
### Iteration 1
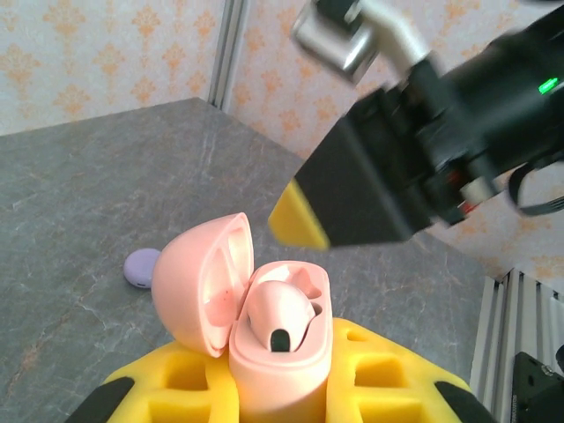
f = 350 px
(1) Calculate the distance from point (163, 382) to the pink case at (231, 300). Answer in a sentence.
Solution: That's roughly 21 millimetres.

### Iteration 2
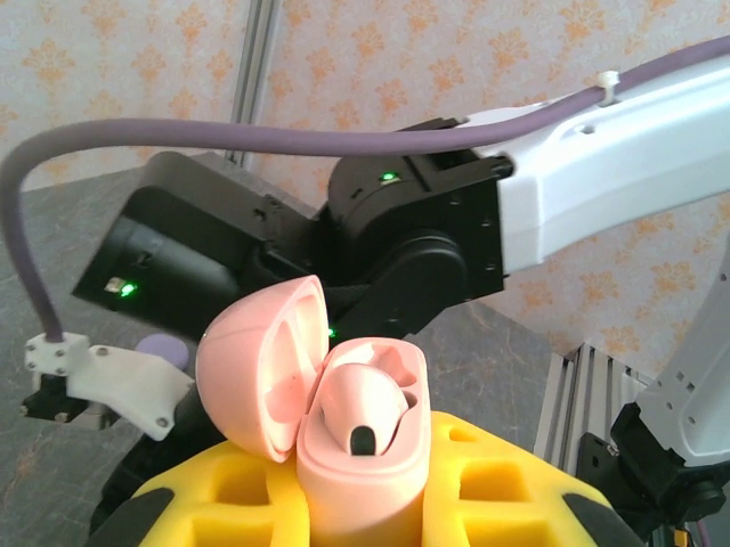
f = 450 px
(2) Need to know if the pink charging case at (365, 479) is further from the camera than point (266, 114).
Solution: No
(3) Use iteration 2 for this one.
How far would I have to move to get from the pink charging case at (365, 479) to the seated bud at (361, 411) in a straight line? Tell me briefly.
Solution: Looks like 9 millimetres.

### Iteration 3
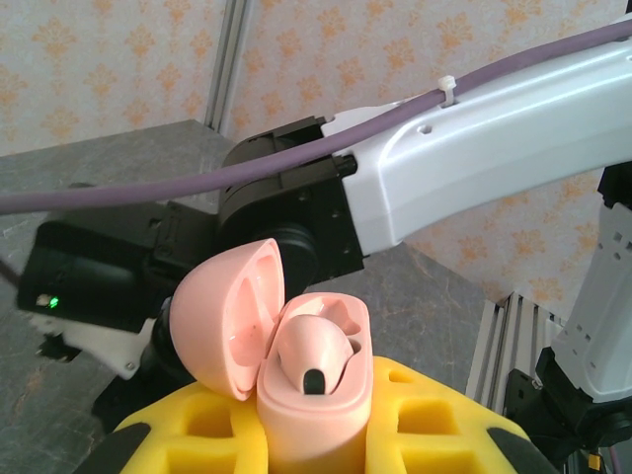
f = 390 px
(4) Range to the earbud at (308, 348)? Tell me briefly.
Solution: Estimated at 66 millimetres.
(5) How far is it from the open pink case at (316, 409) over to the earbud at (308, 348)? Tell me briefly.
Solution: Around 10 millimetres, point to point.
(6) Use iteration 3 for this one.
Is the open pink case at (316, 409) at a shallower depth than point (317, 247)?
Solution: Yes
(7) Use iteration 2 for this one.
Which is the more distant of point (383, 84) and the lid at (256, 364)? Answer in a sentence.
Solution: Point (383, 84), it's more distant.

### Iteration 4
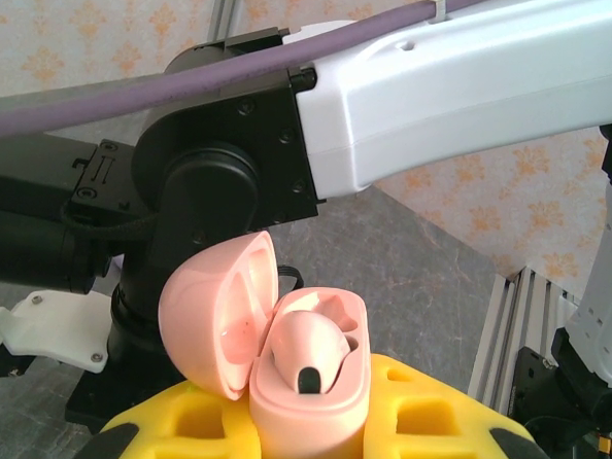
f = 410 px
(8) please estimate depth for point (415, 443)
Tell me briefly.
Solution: Around 62 millimetres.
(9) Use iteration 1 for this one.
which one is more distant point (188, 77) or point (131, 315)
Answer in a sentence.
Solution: I think point (188, 77).
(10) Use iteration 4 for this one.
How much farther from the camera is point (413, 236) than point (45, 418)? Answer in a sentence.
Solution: I'd say 362 millimetres.
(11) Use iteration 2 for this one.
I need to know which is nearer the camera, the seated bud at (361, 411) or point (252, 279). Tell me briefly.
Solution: Going with the seated bud at (361, 411).
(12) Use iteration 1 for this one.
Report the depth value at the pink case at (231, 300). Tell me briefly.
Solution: Roughly 77 millimetres.
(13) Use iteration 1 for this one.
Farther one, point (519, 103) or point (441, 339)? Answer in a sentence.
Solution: That would be point (441, 339).
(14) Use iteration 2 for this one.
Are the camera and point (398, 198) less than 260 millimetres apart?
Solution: Yes
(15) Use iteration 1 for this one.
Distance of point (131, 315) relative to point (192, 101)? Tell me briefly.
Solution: Straight line: 567 millimetres.
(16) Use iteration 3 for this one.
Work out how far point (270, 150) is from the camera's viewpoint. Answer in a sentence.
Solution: I'd say 192 millimetres.
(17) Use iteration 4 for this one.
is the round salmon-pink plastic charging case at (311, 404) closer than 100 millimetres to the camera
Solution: Yes
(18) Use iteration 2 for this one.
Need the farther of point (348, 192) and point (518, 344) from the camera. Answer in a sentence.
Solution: It's point (518, 344).
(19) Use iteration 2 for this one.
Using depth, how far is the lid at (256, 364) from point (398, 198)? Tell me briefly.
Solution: Around 115 millimetres.
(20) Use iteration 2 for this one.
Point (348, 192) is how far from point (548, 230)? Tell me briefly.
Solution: 84 millimetres or so.
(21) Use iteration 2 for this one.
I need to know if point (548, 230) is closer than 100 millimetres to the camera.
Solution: No
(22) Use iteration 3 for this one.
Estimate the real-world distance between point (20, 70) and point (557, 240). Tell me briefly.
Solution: Approximately 856 millimetres.
